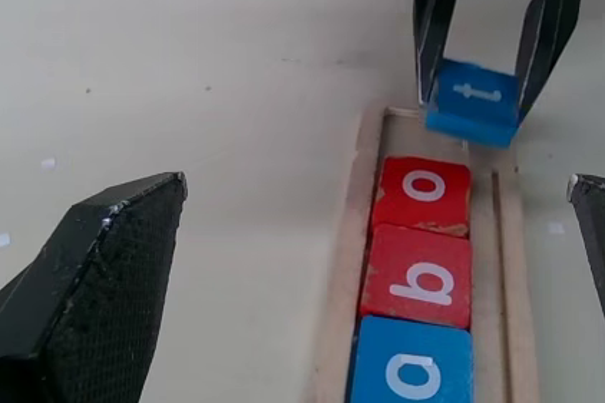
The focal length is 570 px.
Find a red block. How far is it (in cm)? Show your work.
Location: (417, 273)
Opposite edges: (367, 268), (471, 282)
Span in the image = sqrt((471 - 367)^2 + (282 - 268)^2) = 105 px
Real span ≈ 3.0 cm
Depth = focal length * real span / span in the image = 570 * 3.0 / 105 = 16.3 cm
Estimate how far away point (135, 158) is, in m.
0.207
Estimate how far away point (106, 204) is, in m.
0.077
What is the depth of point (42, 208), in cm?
19.1
